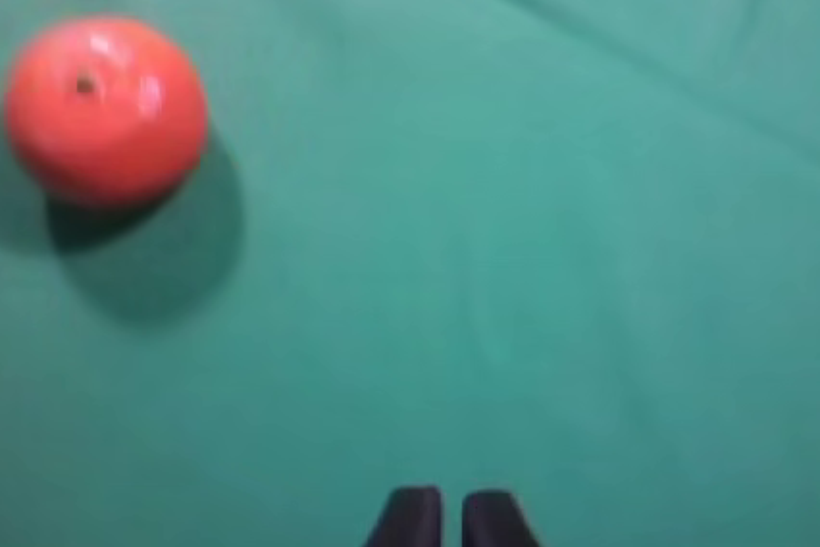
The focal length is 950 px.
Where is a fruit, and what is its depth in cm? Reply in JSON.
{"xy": [106, 108], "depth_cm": 34.7}
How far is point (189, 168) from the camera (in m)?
0.376
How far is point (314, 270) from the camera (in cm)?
39.3
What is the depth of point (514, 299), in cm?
39.0
